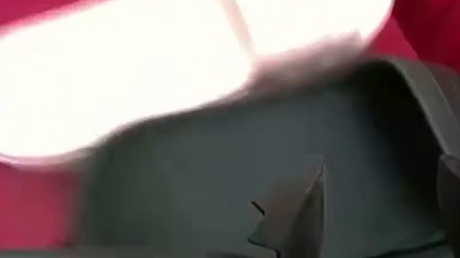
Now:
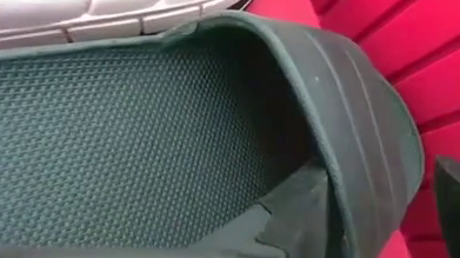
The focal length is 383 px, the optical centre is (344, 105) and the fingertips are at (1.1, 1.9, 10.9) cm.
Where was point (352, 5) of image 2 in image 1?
[443, 38]
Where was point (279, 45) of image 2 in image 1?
[406, 75]
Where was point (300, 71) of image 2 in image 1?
[420, 91]
